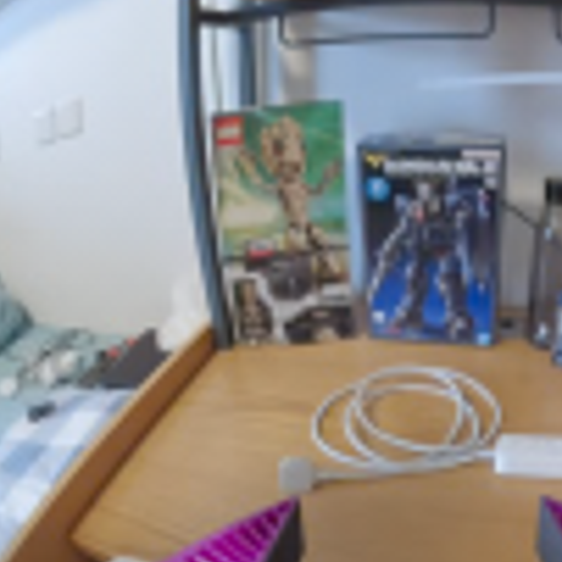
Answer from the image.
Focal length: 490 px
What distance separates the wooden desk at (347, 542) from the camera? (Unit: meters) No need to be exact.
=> 0.41
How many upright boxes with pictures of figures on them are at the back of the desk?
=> Two boxes
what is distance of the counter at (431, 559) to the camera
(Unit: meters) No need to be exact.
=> 0.37
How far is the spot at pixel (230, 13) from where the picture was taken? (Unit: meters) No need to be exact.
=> 0.65
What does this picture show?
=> It shows a wooden desk with a coiled white charging cable in front of two boxed model kits, with blue and white checked fabric off to the left.
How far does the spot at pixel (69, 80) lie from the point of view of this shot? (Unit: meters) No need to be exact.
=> 1.01
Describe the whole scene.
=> A wooden desk holds a coiled white cable with a white adapter, and two toy model kit boxes stand upright at the back. To the left, beyond the desk's edge, is a bed-like surface with checked fabric and some dark items on it, beside a pale wall. Purple and dark gripper fingers poke in at the bottom of the view.
